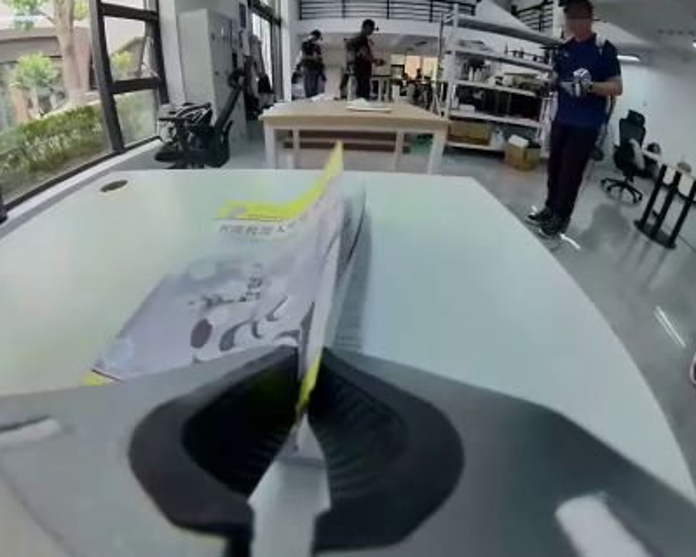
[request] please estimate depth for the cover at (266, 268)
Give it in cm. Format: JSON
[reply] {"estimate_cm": 22.2}
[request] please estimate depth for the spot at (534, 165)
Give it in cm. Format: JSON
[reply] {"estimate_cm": 315.8}
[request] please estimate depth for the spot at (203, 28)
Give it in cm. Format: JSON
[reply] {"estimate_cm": 177.9}
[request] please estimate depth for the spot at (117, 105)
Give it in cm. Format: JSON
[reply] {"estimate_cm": 168.5}
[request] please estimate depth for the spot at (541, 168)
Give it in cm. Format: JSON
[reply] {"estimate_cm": 327.2}
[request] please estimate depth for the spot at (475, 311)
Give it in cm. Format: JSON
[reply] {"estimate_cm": 22.3}
